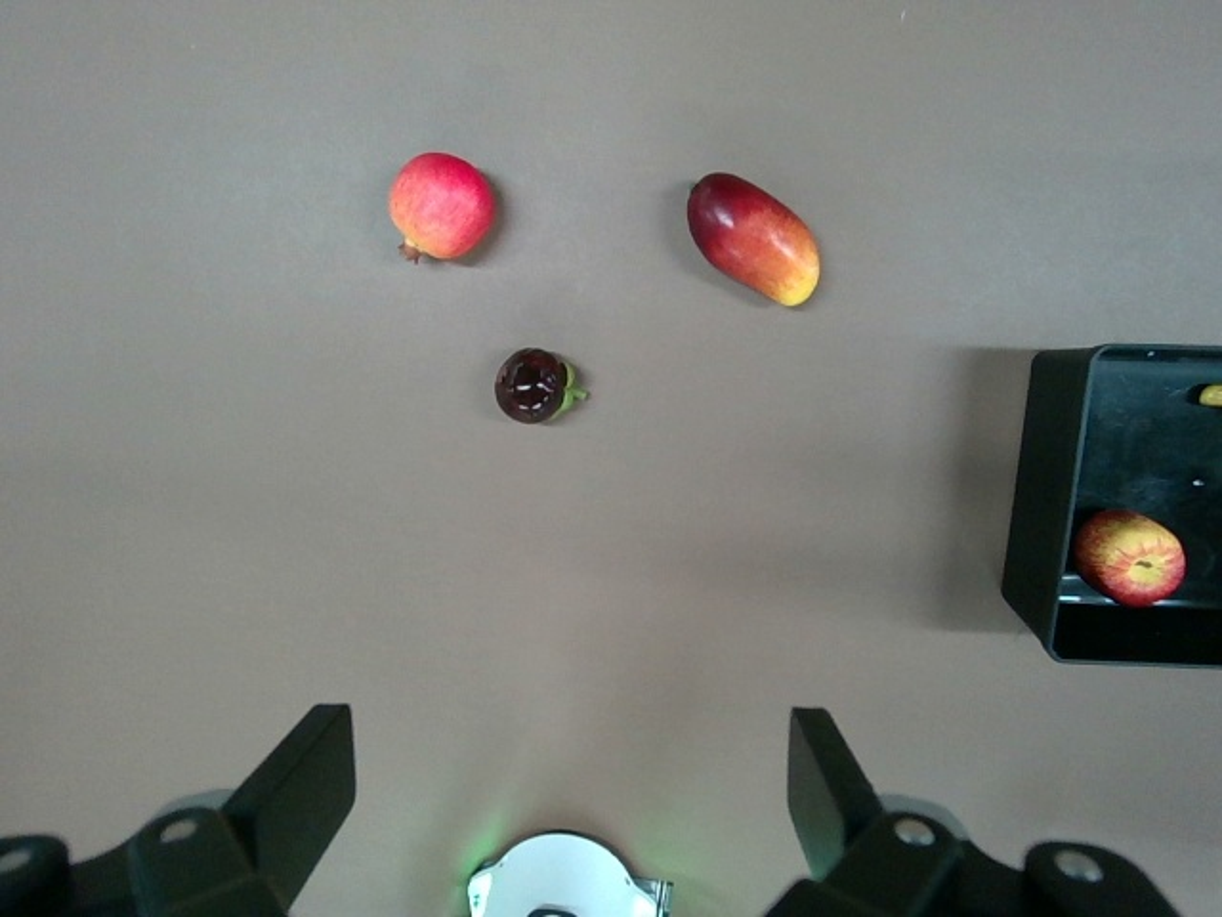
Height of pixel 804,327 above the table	0.0 inches.
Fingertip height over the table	19.4 inches.
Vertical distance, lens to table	25.2 inches.
